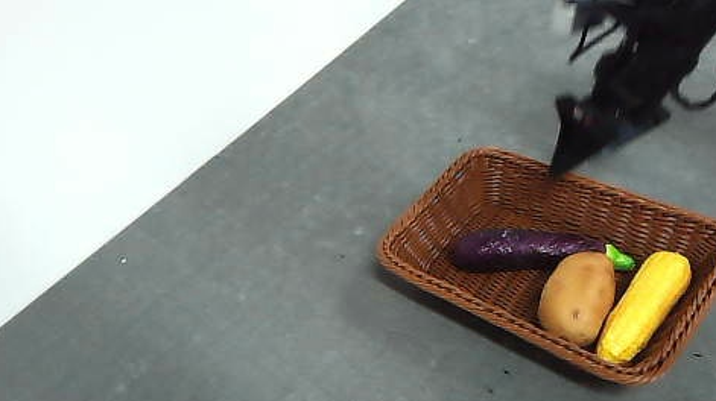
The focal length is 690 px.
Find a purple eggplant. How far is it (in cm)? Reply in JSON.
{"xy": [522, 245], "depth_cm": 66.1}
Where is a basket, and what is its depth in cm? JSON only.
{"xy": [506, 198], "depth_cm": 74.7}
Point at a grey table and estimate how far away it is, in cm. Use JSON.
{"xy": [212, 337], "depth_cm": 74.2}
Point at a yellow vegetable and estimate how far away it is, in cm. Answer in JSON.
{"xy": [643, 307], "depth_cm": 57.8}
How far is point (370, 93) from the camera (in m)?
0.974
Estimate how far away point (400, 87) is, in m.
0.965
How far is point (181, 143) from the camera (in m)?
0.908
